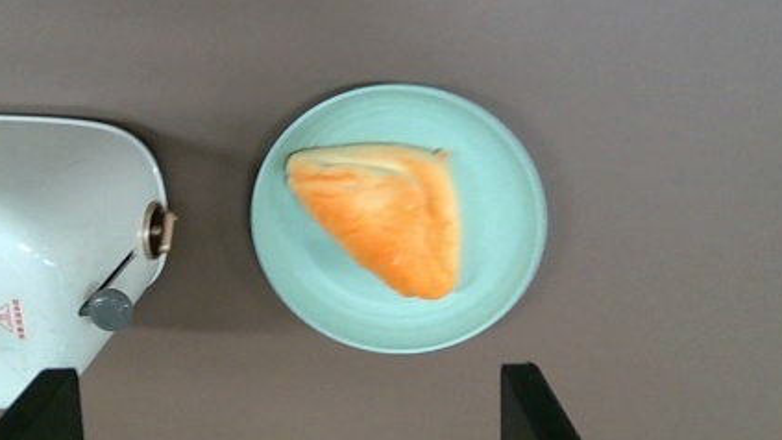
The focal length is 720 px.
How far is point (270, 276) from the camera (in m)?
0.502
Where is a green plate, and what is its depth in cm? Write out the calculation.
Location: (317, 278)
Endpoints: (252, 219), (546, 219)
Size in pixels = 546 − 252 = 294 px
Physical size ≈ 20.2 cm
Distance from the camera = focal length × physical size / size in pixels = 720 × 20.2 / 294 = 49.5 cm
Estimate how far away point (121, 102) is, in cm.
50.5
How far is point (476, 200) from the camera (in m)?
0.492
